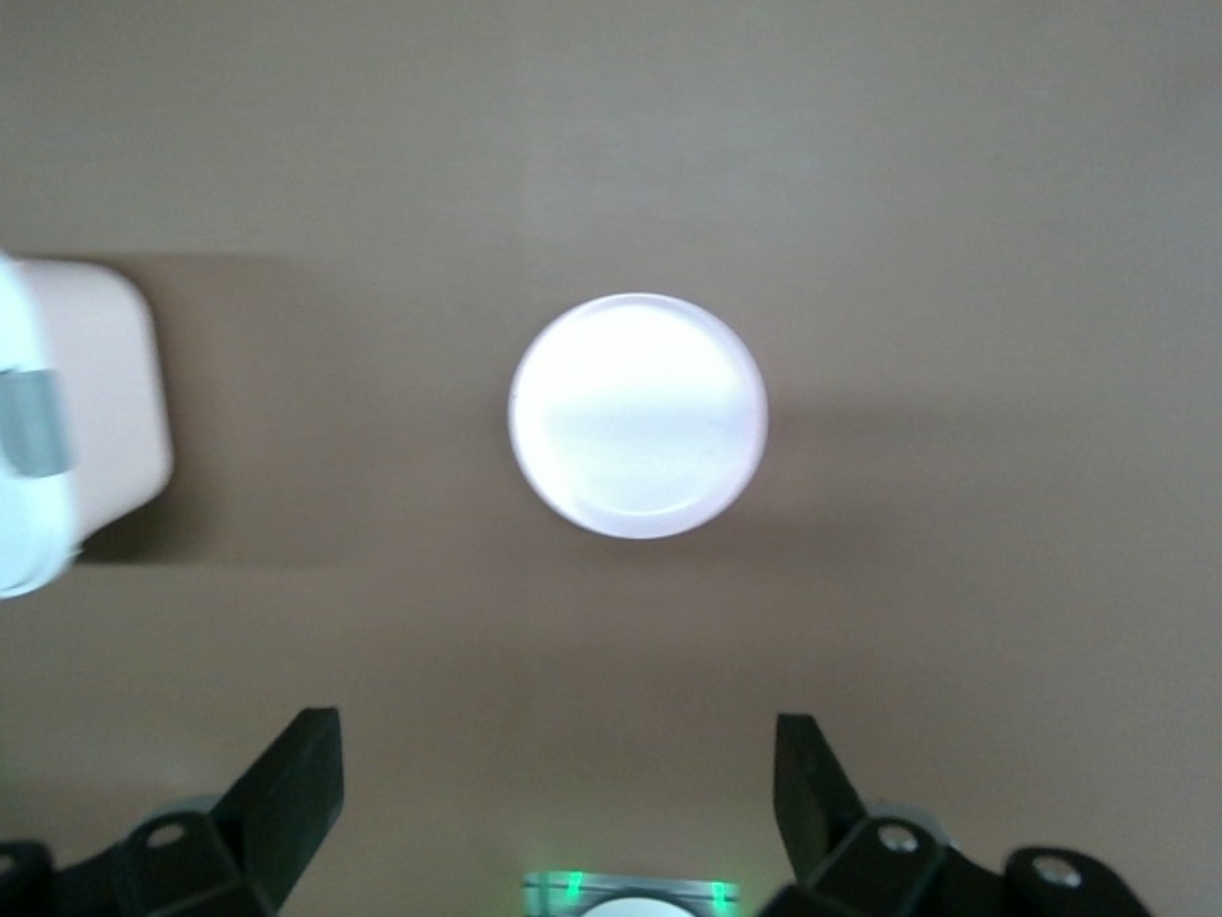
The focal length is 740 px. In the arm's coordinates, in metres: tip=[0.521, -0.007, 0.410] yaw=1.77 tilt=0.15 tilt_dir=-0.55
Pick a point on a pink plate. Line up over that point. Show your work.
Pink plate: pixel (640, 413)
Where the gripper would land: (651, 419)
Offset right in the picture ~ -0.008 m
Offset up in the picture ~ 0.005 m
Picture right, in the arm's axes = (cos(yaw), sin(yaw)) = (cos(1.77), sin(1.77)) = (-0.198, 0.980)
Picture up, in the arm's axes = (-sin(yaw), cos(yaw)) = (-0.980, -0.198)
Move = offset right * picture right + offset up * picture up = -0.008 * (-0.198, 0.980) + 0.005 * (-0.980, -0.198) = (-0.003, -0.009) m
New position = tip + move = (0.521, -0.007) + (-0.003, -0.009) = (0.518, -0.016) m
Length of the move = sqrt((-0.003)**2 + (-0.009)**2) = 0.009 m
Already lined up (within 0.02 m)? 0.009 < 0.02, so yes
